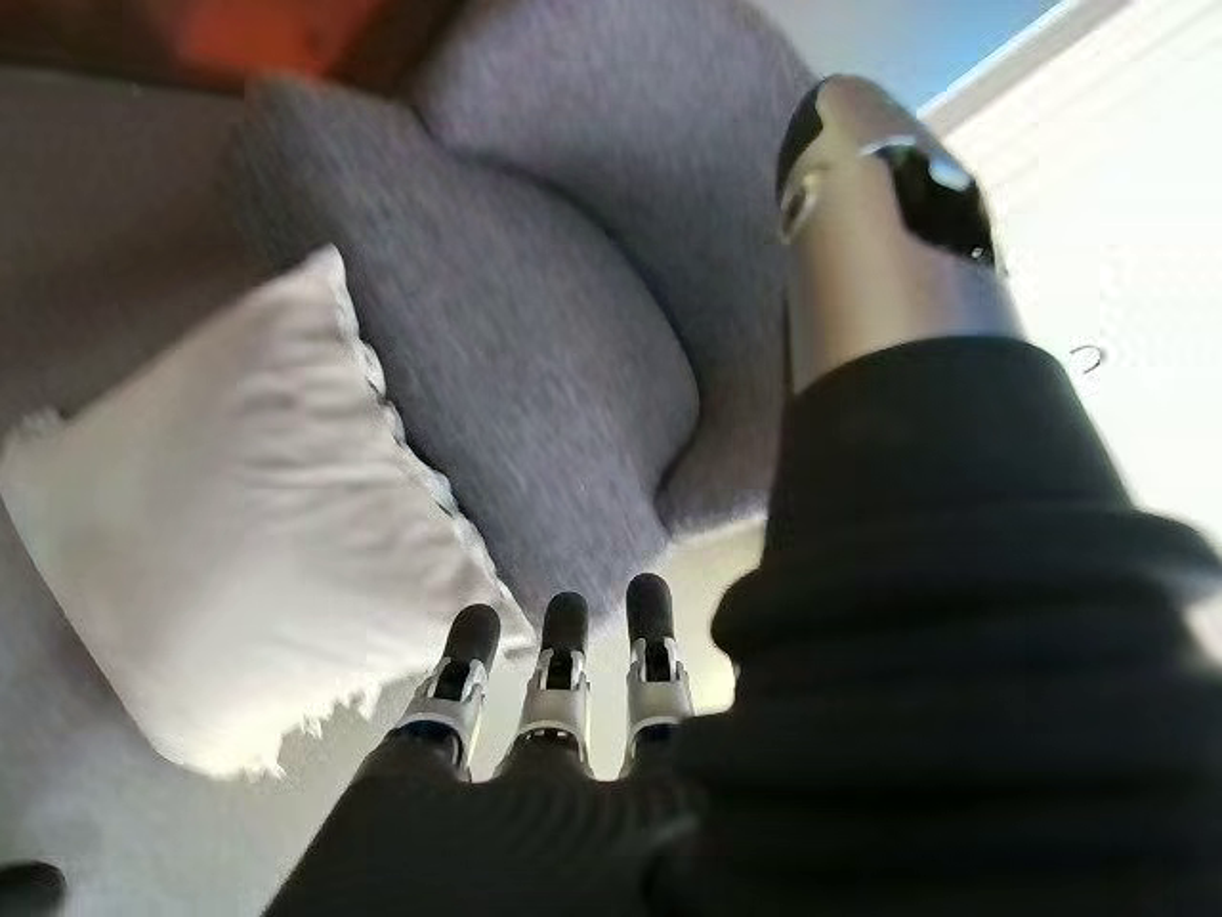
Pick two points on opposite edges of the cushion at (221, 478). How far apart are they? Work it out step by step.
Physical size ≈ 34.9 cm
Edge pixels: (158, 355), (339, 707)
Apparent size = √((339 - 158)² + (707 - 355)²) = 396 px
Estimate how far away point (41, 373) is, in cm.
65.8
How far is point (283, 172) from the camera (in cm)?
54.9
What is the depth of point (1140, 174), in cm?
147.9
